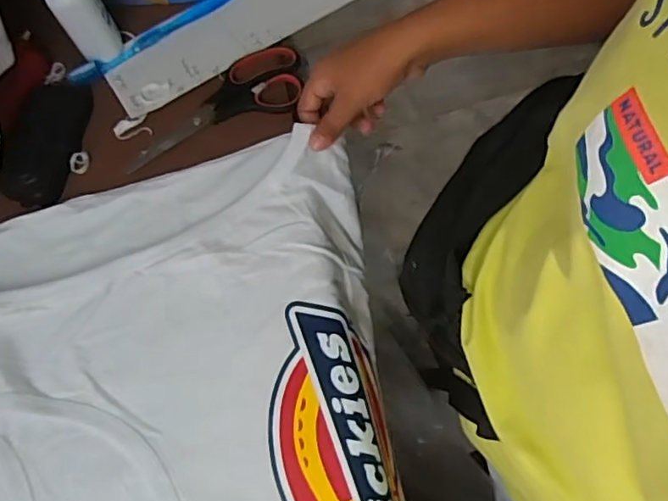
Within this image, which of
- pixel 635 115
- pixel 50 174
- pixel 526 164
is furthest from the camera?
pixel 50 174

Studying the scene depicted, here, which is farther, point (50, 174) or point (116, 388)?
point (50, 174)

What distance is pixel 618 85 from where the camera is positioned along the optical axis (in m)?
0.201

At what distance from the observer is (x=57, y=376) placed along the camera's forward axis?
447 millimetres

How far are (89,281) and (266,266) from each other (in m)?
0.143

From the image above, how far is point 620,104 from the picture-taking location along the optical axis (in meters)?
0.200

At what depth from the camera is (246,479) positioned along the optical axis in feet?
1.384

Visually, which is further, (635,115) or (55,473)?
(55,473)

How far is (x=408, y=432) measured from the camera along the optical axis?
34.26 inches

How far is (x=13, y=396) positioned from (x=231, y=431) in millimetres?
164

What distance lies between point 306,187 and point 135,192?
145 mm

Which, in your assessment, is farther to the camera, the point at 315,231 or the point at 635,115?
the point at 315,231

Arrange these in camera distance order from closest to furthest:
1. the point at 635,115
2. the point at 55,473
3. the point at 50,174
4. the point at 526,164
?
1. the point at 635,115
2. the point at 526,164
3. the point at 55,473
4. the point at 50,174

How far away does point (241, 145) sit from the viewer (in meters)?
0.510

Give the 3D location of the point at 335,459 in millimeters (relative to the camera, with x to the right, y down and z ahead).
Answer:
(1, 154, 428)

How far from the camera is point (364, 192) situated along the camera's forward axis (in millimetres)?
1363

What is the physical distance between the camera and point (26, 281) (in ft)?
1.554

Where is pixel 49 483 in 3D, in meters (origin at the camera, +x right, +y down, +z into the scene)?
(-0.206, 0.168, 0.424)

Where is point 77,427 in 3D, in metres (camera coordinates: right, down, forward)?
(-0.191, 0.132, 0.435)

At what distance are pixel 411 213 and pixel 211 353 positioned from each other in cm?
98.9

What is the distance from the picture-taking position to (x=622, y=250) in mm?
207

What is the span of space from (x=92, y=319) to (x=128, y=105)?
0.194 m

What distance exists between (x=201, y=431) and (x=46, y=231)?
0.693 feet
